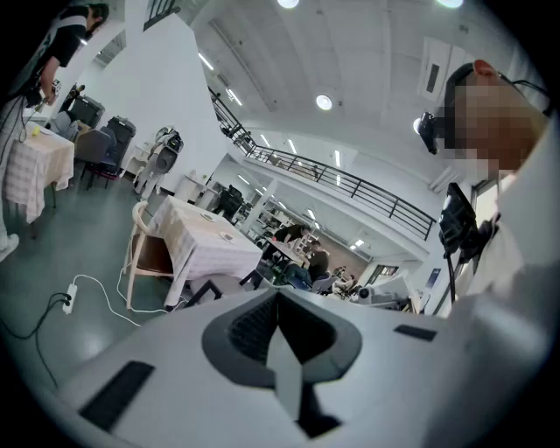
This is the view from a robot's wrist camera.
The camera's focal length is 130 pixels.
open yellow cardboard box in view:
No.
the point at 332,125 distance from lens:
4.24 m.
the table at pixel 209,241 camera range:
0.70 m.
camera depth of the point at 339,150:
5.17 m.
